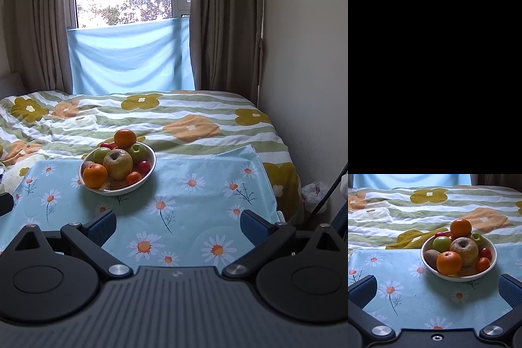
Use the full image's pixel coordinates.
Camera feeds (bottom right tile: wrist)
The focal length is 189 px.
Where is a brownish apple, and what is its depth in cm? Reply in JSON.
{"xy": [464, 249], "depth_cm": 43.7}
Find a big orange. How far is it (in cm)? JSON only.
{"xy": [461, 228], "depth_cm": 50.9}
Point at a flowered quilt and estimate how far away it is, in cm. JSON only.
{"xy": [380, 215], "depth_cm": 111.1}
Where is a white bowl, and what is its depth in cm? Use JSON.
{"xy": [473, 277], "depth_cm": 40.1}
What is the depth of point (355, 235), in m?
0.96
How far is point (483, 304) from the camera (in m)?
0.38
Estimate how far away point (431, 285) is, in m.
0.43
